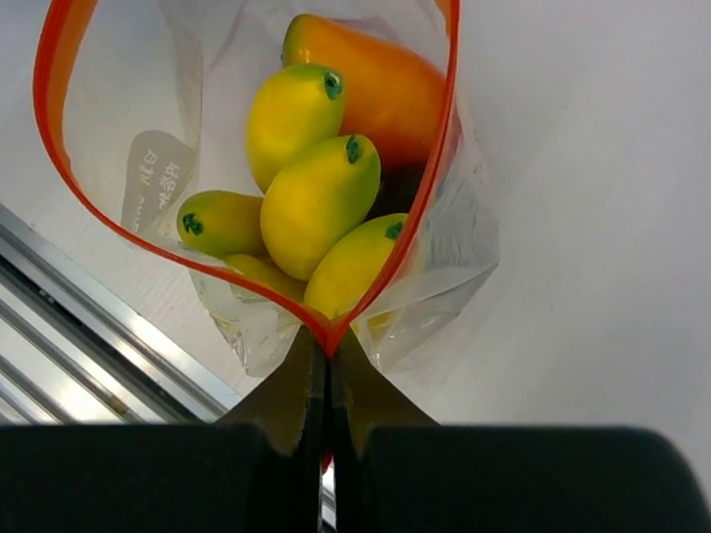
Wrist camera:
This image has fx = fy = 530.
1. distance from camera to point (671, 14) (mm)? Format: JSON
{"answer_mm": 360}
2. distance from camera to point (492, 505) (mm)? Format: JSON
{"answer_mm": 32}
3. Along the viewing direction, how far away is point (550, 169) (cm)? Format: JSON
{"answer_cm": 35.5}
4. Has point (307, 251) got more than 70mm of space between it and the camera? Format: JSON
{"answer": true}
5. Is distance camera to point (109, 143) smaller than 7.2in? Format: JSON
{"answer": false}
